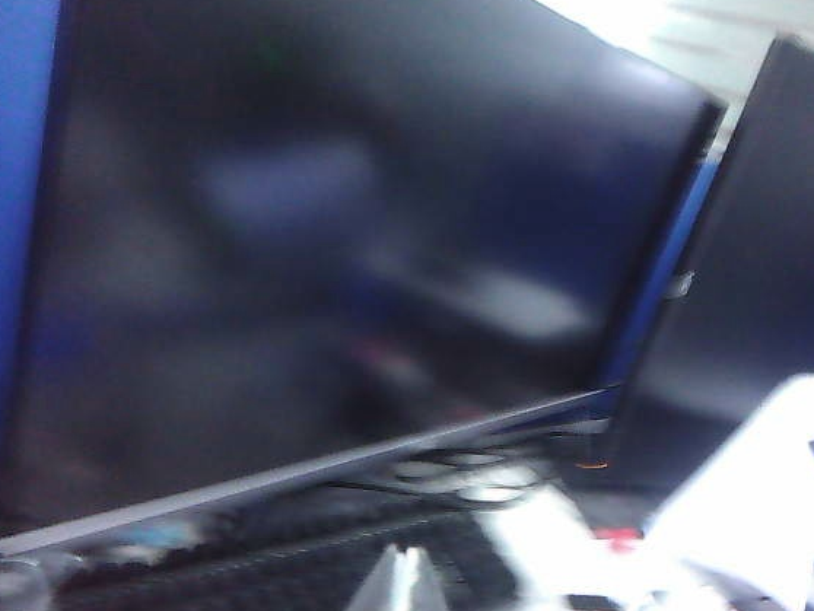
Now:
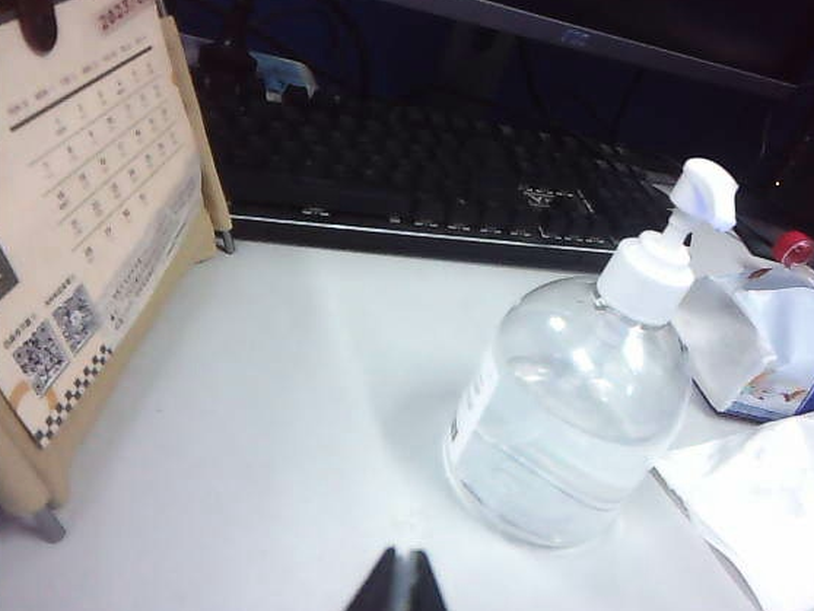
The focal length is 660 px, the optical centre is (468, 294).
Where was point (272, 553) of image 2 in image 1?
out of view
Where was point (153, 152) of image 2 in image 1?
out of view
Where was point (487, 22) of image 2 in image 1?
[342, 471]
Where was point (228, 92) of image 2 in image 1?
[103, 595]
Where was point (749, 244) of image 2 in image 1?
[583, 519]
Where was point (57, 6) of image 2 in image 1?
out of view
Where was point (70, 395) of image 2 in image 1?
out of view
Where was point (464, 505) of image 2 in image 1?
out of view
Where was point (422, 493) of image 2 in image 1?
out of view
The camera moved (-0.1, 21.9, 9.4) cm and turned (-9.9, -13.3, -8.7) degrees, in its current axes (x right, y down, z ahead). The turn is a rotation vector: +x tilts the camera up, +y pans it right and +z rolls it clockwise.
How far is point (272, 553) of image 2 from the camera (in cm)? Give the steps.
Match in image 1: out of view, so can't triangulate
Depth by eye ≈ 23.8 cm
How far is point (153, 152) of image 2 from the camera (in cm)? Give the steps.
Match in image 1: out of view, so can't triangulate
Depth by eye ≈ 28.3 cm
